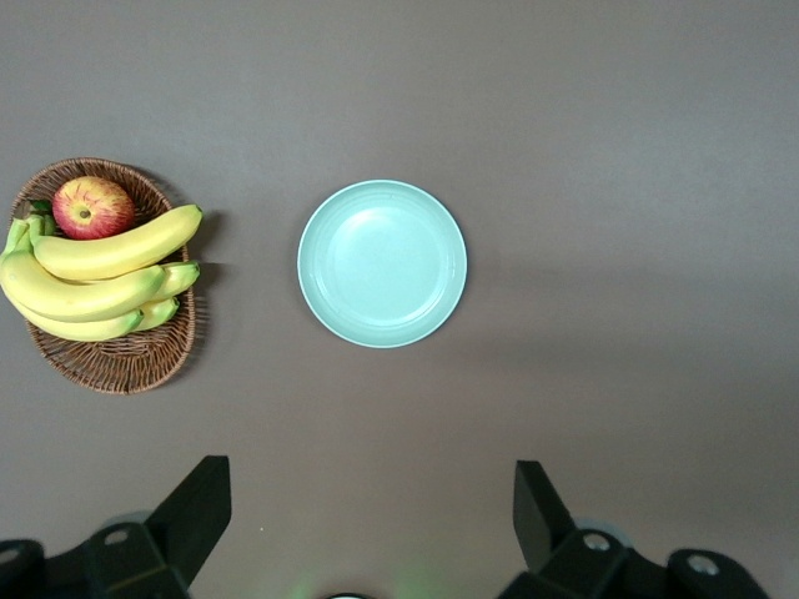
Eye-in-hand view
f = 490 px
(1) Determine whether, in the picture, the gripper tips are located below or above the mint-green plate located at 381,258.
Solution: Below
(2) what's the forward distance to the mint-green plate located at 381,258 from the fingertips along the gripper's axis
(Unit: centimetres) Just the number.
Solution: 43.0
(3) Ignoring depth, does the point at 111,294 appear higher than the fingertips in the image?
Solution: Yes
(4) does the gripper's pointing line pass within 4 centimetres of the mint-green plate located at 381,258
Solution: No
